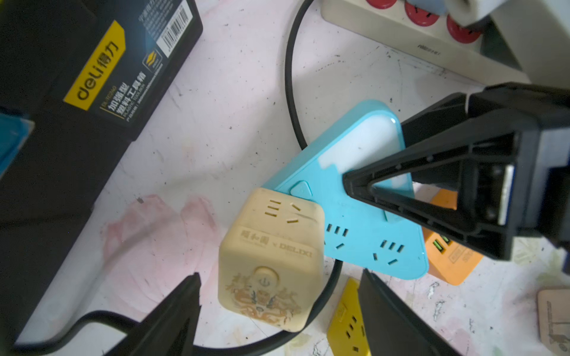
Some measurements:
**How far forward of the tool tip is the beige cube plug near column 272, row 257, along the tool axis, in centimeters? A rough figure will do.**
Approximately 1 centimeter.

